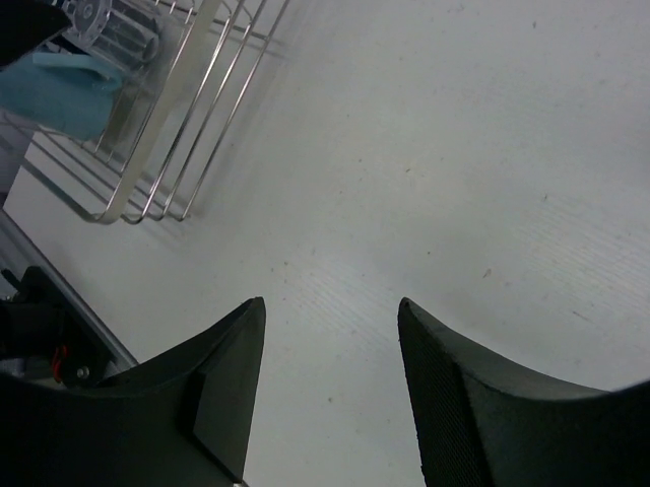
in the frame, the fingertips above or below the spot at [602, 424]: above
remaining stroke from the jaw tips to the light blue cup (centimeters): 31
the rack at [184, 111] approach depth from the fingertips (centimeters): 32
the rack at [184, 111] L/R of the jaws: left
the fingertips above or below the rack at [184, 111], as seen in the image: below
